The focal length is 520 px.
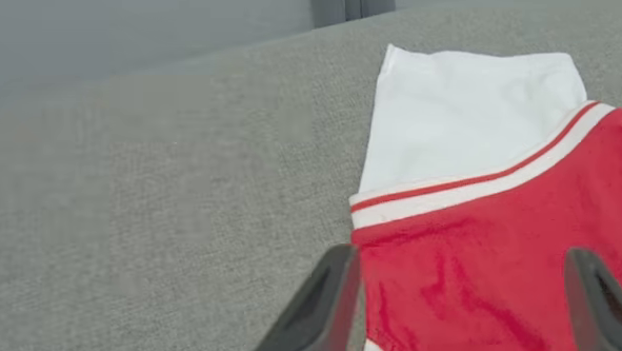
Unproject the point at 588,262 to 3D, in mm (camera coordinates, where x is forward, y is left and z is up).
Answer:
(86, -52, -16)

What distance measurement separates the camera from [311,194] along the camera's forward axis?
0.282 metres

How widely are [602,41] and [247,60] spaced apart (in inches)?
9.29

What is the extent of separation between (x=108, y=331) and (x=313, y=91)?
0.172m

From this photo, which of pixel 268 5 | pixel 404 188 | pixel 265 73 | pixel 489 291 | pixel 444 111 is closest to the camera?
pixel 489 291

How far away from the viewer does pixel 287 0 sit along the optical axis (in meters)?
0.689

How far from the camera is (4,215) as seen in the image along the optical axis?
0.307 meters

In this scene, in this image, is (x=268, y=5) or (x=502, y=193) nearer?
(x=502, y=193)

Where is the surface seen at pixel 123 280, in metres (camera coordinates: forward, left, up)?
(0.271, 0.087, -0.051)

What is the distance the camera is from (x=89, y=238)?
0.289m

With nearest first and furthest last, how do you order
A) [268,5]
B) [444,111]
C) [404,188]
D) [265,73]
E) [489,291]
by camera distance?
[489,291]
[404,188]
[444,111]
[265,73]
[268,5]

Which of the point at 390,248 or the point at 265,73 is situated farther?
the point at 265,73

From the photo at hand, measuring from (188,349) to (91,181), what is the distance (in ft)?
0.380

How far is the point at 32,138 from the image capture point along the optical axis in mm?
340

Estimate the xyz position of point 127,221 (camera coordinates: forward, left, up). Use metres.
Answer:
(0.291, 0.090, -0.025)

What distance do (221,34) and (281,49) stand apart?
0.366m

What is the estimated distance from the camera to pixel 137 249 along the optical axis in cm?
28.0

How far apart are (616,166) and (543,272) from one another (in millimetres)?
76

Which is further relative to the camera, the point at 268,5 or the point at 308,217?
the point at 268,5

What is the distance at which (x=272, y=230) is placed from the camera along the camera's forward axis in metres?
0.272

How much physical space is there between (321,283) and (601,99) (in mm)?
272

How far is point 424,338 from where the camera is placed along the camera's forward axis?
0.216m

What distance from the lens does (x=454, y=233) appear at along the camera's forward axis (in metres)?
0.244
